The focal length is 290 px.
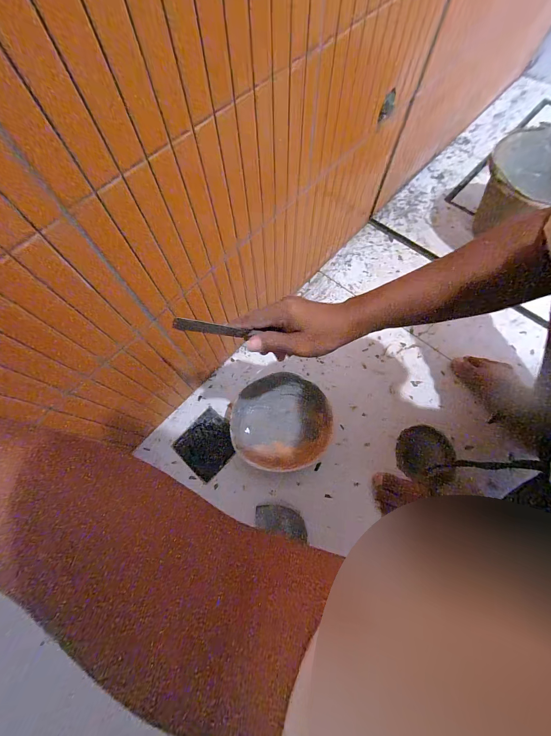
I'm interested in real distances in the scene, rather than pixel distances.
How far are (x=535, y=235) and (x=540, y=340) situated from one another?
1.696 ft

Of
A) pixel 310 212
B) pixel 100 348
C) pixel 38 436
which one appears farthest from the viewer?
pixel 310 212

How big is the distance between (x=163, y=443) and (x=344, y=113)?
734mm

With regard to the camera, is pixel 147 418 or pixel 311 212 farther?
pixel 311 212

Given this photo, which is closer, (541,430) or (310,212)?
(541,430)

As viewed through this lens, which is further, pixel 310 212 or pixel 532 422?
pixel 310 212

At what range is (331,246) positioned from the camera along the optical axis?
2.486 feet

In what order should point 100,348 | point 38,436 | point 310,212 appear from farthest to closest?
point 310,212
point 100,348
point 38,436

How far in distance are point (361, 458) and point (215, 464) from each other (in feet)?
0.941

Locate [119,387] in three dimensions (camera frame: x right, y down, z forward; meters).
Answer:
(-0.314, 0.040, 0.577)

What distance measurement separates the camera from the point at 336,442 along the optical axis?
0.575 m

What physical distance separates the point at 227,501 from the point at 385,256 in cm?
69.1

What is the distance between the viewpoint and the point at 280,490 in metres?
0.540

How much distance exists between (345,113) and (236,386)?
0.574 meters

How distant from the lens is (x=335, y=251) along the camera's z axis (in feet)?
2.515

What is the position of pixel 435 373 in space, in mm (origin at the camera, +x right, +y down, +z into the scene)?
(347, 13, 622)

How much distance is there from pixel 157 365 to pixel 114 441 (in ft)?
0.550

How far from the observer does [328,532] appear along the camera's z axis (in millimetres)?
498

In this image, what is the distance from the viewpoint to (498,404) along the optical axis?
1.851 ft

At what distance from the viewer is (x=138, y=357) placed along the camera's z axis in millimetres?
590

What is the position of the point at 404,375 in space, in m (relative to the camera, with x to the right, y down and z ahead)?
(0.281, 0.017, 0.626)

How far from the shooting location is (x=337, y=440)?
1.889 feet

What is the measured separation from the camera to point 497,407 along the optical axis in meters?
0.562
